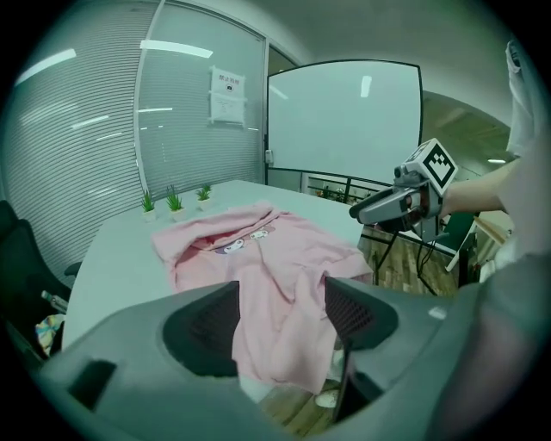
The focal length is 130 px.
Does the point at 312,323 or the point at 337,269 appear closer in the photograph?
the point at 312,323

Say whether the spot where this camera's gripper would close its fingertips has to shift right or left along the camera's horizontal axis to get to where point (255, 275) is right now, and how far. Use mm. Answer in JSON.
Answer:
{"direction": "left", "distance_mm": 52}

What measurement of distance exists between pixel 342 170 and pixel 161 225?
109.1 cm

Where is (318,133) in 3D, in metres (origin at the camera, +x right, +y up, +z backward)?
(0.298, 0.631, -0.851)

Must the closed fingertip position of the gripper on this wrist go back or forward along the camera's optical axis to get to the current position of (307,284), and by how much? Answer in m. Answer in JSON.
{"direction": "forward", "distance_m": 0.080}

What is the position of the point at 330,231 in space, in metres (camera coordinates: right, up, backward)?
(0.155, -0.040, -0.379)

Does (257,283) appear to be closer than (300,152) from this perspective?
Yes

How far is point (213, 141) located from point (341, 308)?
3.911ft

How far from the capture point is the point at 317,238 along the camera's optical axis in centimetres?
32.5

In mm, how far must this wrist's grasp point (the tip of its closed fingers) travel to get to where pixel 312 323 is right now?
96

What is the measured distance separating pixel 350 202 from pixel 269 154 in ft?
5.508

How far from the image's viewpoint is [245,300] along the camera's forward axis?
0.591 feet

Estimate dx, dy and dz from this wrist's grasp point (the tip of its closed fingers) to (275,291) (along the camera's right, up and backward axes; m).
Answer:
(-0.015, -0.067, -0.086)

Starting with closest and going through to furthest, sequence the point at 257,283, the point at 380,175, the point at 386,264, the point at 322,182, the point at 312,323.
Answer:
the point at 312,323, the point at 257,283, the point at 380,175, the point at 386,264, the point at 322,182

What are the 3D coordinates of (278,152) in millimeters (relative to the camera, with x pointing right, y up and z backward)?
(-5, 588, -1095)

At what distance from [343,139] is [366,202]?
0.807 metres

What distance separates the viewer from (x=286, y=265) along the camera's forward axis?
0.236 m

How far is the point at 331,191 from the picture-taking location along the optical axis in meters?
2.213

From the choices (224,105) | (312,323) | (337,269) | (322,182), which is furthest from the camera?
(322,182)

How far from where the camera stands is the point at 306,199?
0.626m

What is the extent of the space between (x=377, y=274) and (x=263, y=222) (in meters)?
1.253

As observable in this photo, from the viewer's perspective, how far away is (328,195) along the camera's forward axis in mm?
2293

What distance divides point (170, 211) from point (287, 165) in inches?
37.60

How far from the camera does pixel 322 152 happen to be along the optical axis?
2.948 ft

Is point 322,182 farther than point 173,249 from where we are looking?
Yes

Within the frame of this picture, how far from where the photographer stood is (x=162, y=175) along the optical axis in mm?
675

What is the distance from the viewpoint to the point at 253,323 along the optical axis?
0.148 metres
